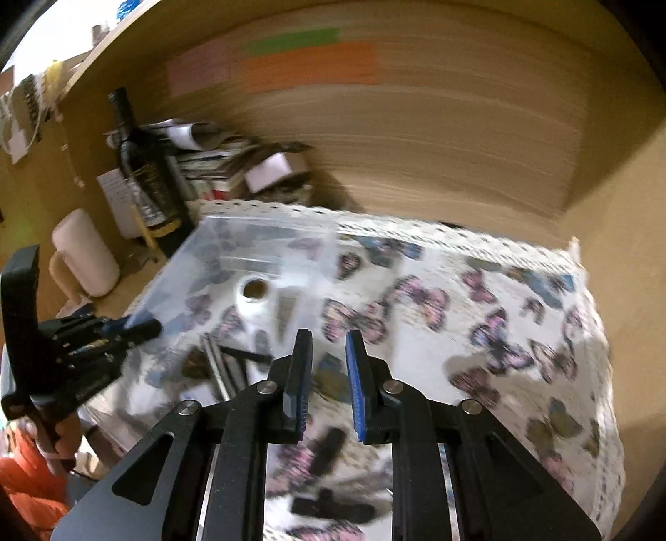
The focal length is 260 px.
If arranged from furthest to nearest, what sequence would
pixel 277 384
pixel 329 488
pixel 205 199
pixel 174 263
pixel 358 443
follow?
pixel 205 199
pixel 174 263
pixel 358 443
pixel 329 488
pixel 277 384

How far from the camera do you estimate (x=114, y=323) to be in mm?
173

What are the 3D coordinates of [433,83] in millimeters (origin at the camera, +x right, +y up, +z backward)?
(139, 250, -243)

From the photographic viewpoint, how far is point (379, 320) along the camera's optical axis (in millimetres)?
255

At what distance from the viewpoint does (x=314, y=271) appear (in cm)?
30.8

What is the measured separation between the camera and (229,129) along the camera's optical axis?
381 millimetres

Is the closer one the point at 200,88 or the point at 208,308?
the point at 208,308

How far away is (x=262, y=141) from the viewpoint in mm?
385

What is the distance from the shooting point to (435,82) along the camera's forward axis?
240mm

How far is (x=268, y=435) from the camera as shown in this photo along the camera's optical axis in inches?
2.50

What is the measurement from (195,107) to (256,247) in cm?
32.5

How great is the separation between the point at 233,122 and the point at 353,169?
0.228m

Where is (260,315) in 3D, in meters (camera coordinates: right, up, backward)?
(-0.061, -0.036, -0.233)

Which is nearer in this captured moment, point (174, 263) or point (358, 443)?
point (358, 443)

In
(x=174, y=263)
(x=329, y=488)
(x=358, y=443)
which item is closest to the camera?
(x=329, y=488)

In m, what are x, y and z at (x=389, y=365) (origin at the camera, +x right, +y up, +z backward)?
(0.058, -0.081, -0.221)

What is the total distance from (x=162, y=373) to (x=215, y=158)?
28.8 cm

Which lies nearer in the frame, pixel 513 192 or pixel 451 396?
pixel 451 396

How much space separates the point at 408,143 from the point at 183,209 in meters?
0.353

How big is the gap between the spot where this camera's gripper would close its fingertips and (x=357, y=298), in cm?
15.3

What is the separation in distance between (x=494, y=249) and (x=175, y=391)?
41.7cm

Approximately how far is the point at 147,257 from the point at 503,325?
0.556 meters

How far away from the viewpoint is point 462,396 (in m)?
0.188

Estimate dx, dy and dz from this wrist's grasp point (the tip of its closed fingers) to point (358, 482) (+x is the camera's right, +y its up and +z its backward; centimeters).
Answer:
(2.4, -12.2, -2.0)

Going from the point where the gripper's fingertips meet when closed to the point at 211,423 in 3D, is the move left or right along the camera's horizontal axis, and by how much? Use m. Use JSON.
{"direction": "left", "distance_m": 0.036}

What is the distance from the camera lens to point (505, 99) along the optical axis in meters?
0.213

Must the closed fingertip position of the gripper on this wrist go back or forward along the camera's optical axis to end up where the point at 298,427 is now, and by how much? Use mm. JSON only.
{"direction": "back", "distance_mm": 63}
